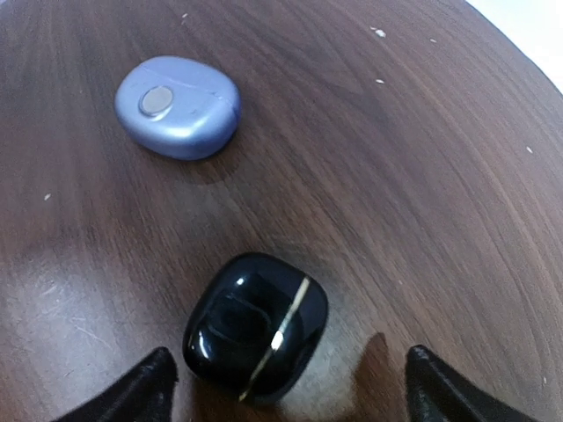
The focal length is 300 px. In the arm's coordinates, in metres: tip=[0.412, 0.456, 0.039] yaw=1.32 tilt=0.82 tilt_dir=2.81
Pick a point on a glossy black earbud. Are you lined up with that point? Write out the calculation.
Glossy black earbud: pixel (257, 323)
Spot straight below the gripper: (290, 368)
Gap right in the image: about -0.011 m
Gap up in the image: about 0.017 m
Image right, in the arm's axes = (cos(yaw), sin(yaw)) = (cos(1.32), sin(1.32)) = (0.248, 0.969)
Image up, in the arm's axes = (-sin(yaw), cos(yaw)) = (-0.969, 0.248)
Move = gap right * image right + gap up * image up = -0.011 * (0.248, 0.969) + 0.017 * (-0.969, 0.248) = (-0.019, -0.006) m
Goal = tip + move = (0.412, 0.456) + (-0.019, -0.006) = (0.393, 0.450) m
Length of the move = sqrt((-0.019)^2 + (-0.006)^2) = 0.01992 m
Lined up (within 0.02 m)? 0.01992 < 0.02, so yes
